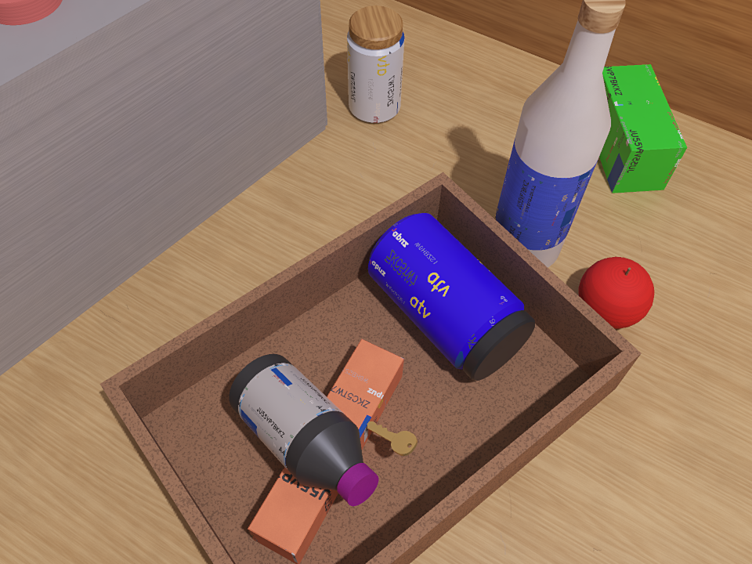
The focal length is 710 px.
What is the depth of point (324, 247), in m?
0.669
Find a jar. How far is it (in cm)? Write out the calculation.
Position in the image: (375, 63)
Endpoints: (348, 64), (402, 64)
Size in the image = 402 - 348 = 54 px
Actual size ≈ 6.0 cm
Distance = focal length × actual size / size in the image = 710 × 6.0 / 54 = 78.9 cm
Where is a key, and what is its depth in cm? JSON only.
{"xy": [395, 439], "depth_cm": 58.9}
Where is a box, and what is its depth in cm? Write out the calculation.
Position in the image: (639, 131)
Endpoints: (637, 65), (645, 190)
Size in the image = √((645 - 637)² + (190 - 65)²) = 125 px
Actual size ≈ 14.6 cm
Distance = focal length × actual size / size in the image = 710 × 14.6 / 125 = 82.9 cm
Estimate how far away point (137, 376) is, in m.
0.599
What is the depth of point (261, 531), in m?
0.561
